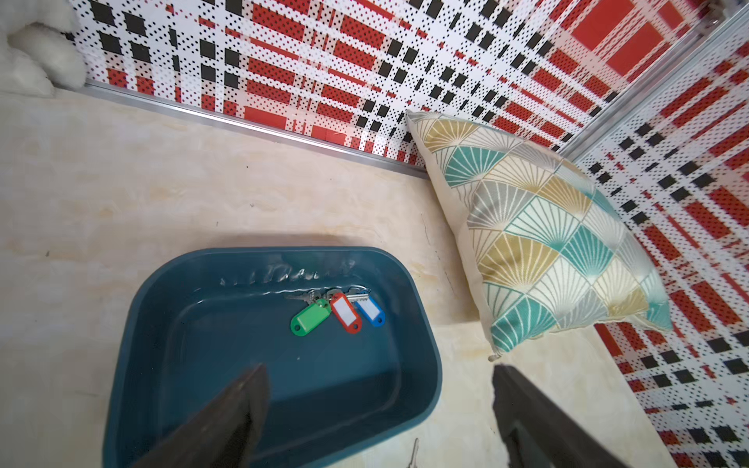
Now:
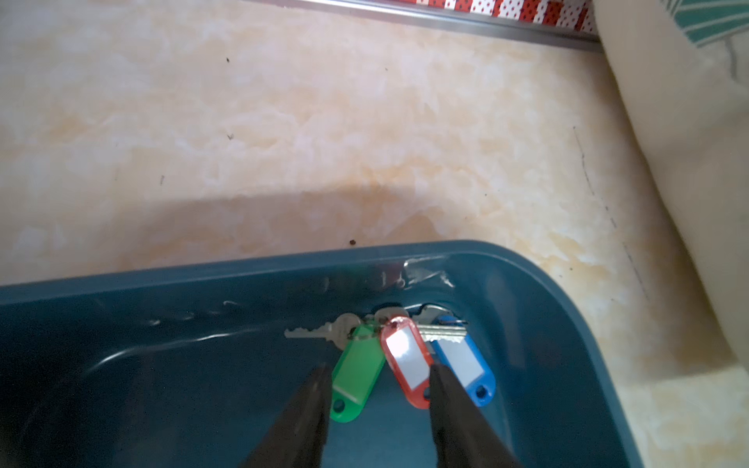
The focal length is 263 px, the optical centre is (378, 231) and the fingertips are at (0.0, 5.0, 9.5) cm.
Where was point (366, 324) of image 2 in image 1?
[322, 297]
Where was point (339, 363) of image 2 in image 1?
[305, 309]
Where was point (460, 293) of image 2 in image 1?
[368, 278]
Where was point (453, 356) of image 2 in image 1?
[365, 306]
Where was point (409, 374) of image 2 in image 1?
[345, 318]
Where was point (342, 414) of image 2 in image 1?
[298, 331]
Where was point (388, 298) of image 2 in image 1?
[333, 284]
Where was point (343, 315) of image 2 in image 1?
[312, 290]
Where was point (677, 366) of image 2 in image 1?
[464, 318]
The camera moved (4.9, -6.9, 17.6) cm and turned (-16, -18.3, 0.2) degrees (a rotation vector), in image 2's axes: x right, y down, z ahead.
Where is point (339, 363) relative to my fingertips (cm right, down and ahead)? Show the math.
Same point in image 1: (305, 309)
Lens distortion: small
With the camera's turn undone = (305, 309) rotated by (16, 18.3, -0.2) degrees = (393, 232)
Parallax in y = 232 - 363 = -131 px
Pixels from centre = 232 - 231 = 1 px
Depth = (focal length * move down - pixels from centre * move ahead) / parallax = (263 * (-6.9) - 1 * 17.6) / (-131) = (-1814.7 - 17.6) / (-131) = -1832.3 / (-131) = 14.0 cm
Right of the camera ≈ -2.1 cm
Down from the camera ≈ 6.6 cm
From the fingertips = (right, down, depth) - fingertips = (-2.1, 6.6, 14.0) - (0.0, 5.0, 9.5) = (-2.1, 1.6, 4.5) cm
Between the fingers? no
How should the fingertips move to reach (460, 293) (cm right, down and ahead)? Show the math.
Same point in image 1: (368, 278)
Lens distortion: small
With the camera's turn undone = (368, 278) rotated by (16, 18.3, -0.2) degrees = (454, 204)
Parallax in y = 204 - 293 = -89 px
Pixels from centre = 204 - 231 = -27 px
Depth = (focal length * move down - pixels from centre * move ahead) / parallax = (263 * (-6.9) - (-27) * 17.6) / (-89) = (-1814.7 - (-475.2)) / (-89) = -1339.5 / (-89) = 15.1 cm
Right of the camera ≈ 4.7 cm
Down from the camera ≈ 3.3 cm
From the fingertips = (right, down, depth) - fingertips = (4.7, 3.3, 15.1) - (0.0, 5.0, 9.5) = (4.7, -1.7, 5.6) cm
Between the fingers? no
